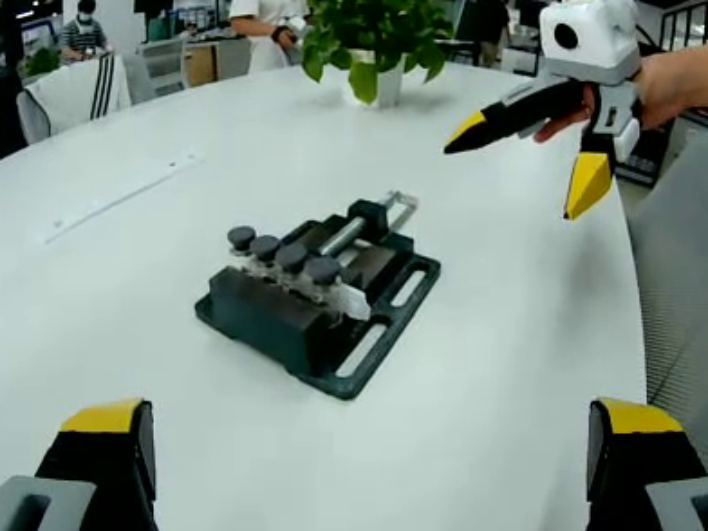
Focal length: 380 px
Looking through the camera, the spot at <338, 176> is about 47.6 cm away.
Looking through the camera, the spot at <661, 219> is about 32.5 cm away.
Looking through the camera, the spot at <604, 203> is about 44.3 cm away.
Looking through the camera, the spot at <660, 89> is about 20.9 cm away.
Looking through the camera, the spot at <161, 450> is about 18.0 cm away.
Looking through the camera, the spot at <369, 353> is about 23.8 cm away.
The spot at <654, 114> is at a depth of 22.4 cm.
